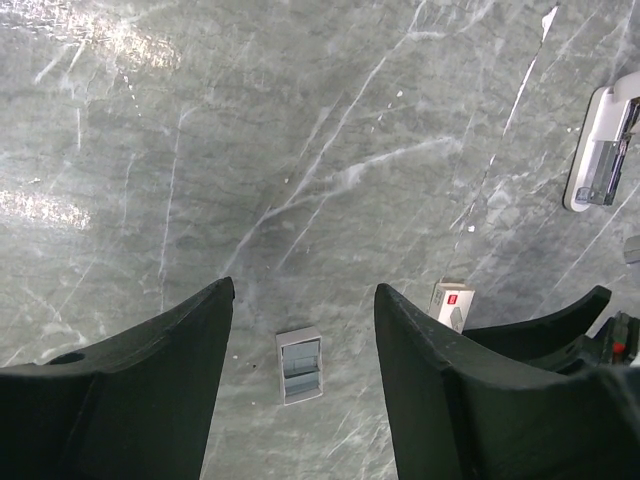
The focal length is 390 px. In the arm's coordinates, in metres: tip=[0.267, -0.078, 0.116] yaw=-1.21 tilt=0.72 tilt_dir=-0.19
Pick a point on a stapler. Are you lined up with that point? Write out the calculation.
Stapler: at (610, 127)
Going straight down, the gripper lands at: (238, 225)
Error right in the image ≈ 0.302 m
Error up in the image ≈ 0.063 m
Image right, in the arm's axes = (cos(yaw), sin(yaw)) = (cos(-1.21), sin(-1.21)) = (0.353, -0.936)
Image up, in the arm's axes = (-sin(yaw), cos(yaw)) = (0.936, 0.353)
Move = error right × image right + error up × image up = 0.302 × (0.353, -0.936) + 0.063 × (0.936, 0.353) = (0.166, -0.260) m
New position = tip + move = (0.267, -0.078) + (0.166, -0.260) = (0.433, -0.338) m
Distance to move = √(0.166² + (-0.260)²) = 0.308 m
Lined up (within 0.02 m)? 0.308 ≥ 0.02, so no
